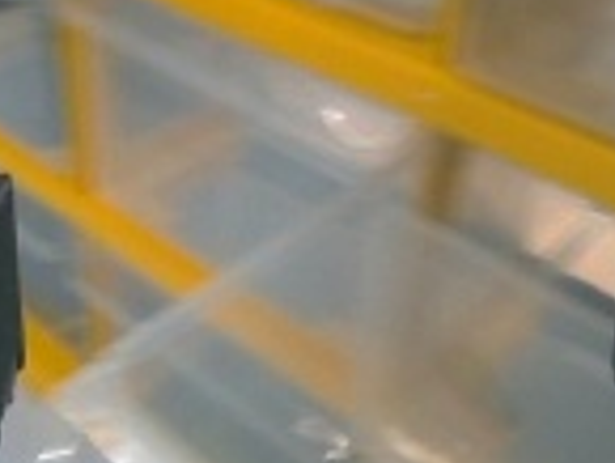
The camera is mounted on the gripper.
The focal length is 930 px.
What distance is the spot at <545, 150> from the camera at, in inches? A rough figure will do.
6
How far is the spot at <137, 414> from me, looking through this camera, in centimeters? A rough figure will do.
14
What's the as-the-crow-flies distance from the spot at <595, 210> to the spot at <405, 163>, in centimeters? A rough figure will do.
4
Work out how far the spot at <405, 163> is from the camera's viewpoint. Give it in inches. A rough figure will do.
7
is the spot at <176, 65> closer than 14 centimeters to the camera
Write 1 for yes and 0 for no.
0
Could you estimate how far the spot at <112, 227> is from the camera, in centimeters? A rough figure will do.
28
